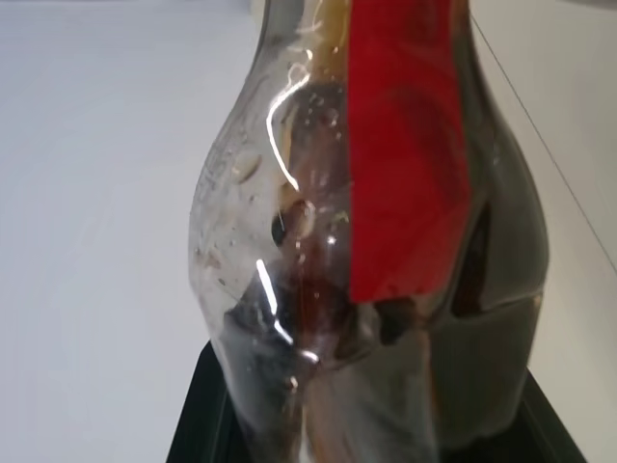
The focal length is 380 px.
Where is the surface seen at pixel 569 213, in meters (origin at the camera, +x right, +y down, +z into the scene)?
(0.189, -0.015, 0.279)

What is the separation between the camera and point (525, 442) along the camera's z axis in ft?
0.203

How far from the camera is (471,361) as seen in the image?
0.215 ft

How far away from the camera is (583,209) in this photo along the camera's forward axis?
0.271m

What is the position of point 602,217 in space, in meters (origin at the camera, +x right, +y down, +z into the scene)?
(0.199, -0.011, 0.260)

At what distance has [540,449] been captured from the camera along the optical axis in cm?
7.0

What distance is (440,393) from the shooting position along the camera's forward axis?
0.202 ft

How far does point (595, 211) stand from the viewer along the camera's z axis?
26.4 cm

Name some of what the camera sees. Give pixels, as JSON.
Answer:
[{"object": "red label", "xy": [405, 155]}]

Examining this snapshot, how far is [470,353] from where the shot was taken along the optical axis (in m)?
0.067

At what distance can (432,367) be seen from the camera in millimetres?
64
